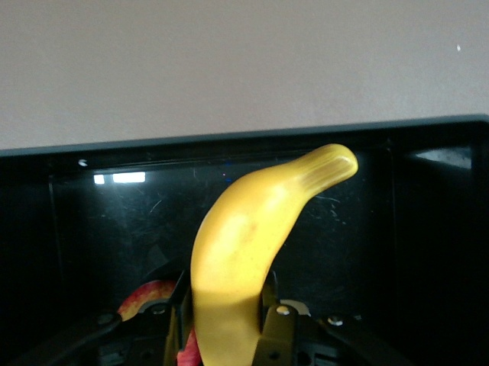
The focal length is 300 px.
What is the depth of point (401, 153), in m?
0.249
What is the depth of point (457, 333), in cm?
20.8
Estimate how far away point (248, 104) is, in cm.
25.5
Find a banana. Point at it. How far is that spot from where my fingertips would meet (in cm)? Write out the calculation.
Where the fingertips would meet: pixel (228, 298), depth ≈ 16.4 cm
Banana: pixel (243, 230), depth ≈ 13.1 cm
Forward = object depth - fingertip depth = 13.1 - 16.4 = -3.3 cm
Right of the fingertips ≈ 0.9 cm
Down from the fingertips ≈ -4.3 cm
Total distance = √(forward² + right² + down²) = √((-3.3)² + 0.9² + (-4.3)²) = 5.5 cm
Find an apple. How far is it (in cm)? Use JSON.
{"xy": [155, 290], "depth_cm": 22.7}
